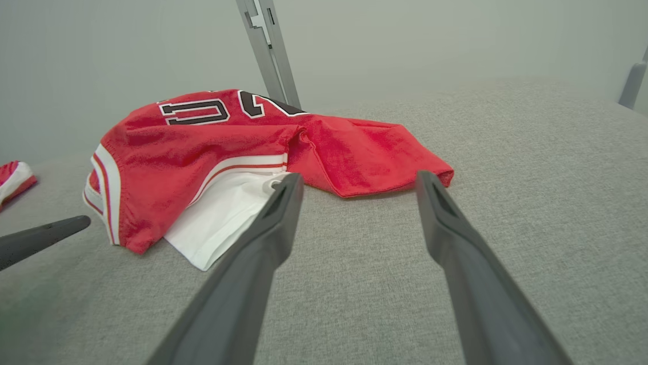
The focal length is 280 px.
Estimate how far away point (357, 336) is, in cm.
17.1
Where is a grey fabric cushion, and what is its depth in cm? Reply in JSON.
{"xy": [581, 189], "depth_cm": 23.5}
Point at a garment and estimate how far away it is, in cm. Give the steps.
Location: (203, 137)
Edge pixels: (83, 191), (389, 124)
Size in the image = sqrt((389 - 83)^2 + (191 - 124)^2) = 313 px
Physical size: about 31.0 cm
Depth = focal length * physical size / size in the image = 280 * 31.0 / 313 = 27.7 cm
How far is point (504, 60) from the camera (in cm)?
72.5
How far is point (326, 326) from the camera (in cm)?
17.7
